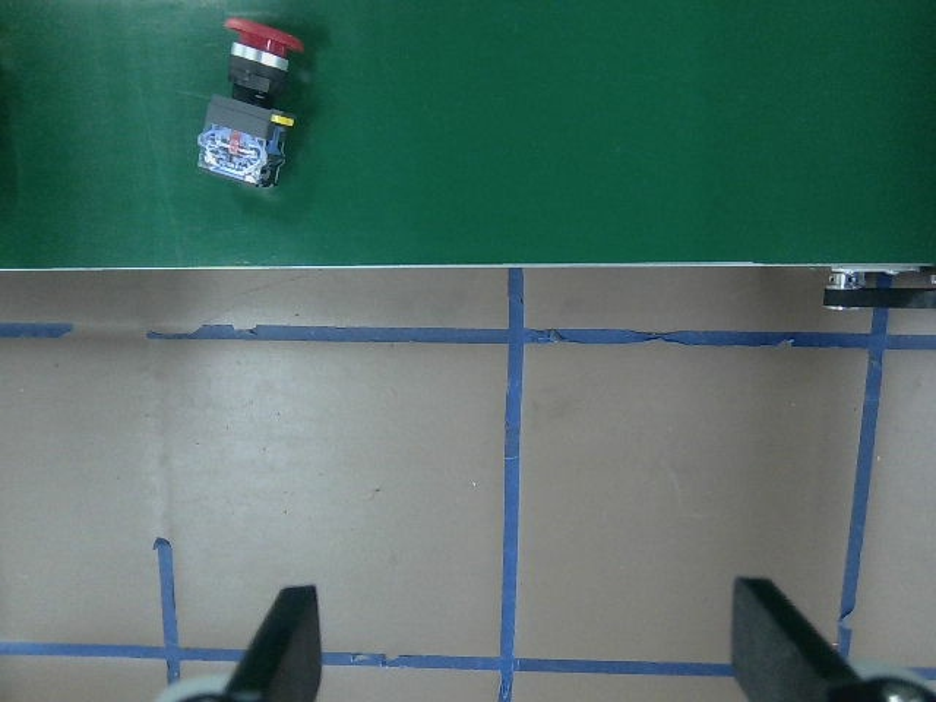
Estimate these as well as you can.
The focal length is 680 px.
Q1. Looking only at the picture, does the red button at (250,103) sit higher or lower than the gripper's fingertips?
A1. higher

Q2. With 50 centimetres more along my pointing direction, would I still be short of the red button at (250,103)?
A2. no

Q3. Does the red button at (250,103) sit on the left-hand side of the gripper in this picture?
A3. yes

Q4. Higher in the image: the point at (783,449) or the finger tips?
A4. the point at (783,449)

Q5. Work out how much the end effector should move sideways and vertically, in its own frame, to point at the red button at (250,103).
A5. 12.9 centimetres left / 16.6 centimetres up

